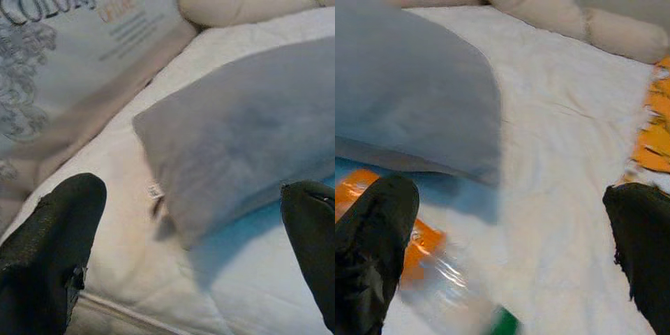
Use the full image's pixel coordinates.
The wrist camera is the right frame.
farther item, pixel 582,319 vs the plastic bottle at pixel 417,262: pixel 582,319
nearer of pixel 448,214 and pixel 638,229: pixel 638,229
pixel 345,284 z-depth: 5.6 centimetres
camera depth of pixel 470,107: 27.7 centimetres
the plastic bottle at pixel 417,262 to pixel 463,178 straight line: 13.5 centimetres
